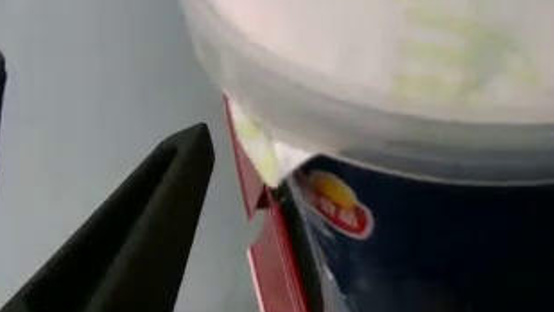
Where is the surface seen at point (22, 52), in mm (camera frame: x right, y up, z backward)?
(-769, 318, -1996)

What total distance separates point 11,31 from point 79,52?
300 mm

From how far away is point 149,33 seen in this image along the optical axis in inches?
74.96

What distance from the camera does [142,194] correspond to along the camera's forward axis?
106 mm

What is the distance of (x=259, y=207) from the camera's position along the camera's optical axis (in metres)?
0.328

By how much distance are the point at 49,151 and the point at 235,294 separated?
722 mm

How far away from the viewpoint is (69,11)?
2.062 m

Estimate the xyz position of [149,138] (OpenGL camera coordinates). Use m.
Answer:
(-0.328, 0.044, -1.653)

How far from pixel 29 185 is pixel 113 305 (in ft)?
5.586

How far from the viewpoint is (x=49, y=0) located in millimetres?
2119

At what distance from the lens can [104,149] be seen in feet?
5.511

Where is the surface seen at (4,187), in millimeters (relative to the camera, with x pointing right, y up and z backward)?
(-692, -83, -1680)

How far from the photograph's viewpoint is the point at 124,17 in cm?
197.8

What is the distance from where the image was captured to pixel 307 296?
0.266m

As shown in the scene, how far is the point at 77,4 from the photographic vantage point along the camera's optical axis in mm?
2069

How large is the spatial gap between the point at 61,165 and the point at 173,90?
1.146 feet

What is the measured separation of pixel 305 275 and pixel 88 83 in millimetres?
1684
